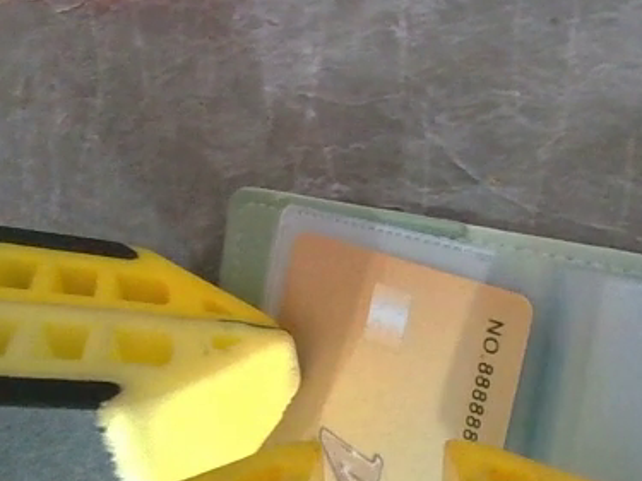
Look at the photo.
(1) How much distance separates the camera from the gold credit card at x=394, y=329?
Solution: Approximately 4.9 in.
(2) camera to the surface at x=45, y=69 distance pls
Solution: Approximately 8.2 in.
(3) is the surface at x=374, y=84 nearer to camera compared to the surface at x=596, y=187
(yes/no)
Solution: No.
